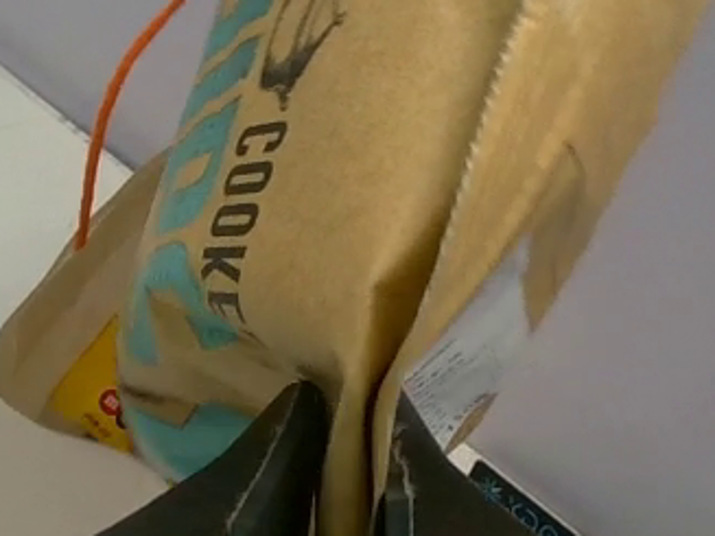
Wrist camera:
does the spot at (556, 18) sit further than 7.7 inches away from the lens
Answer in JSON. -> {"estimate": false}
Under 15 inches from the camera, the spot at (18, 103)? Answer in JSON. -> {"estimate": false}
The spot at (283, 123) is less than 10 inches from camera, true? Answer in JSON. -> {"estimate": true}
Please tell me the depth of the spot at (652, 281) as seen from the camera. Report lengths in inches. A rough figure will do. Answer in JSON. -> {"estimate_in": 20}
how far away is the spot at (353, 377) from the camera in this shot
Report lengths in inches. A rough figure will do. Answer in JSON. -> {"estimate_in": 5}
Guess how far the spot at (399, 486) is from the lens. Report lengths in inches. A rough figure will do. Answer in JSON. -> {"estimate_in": 4}
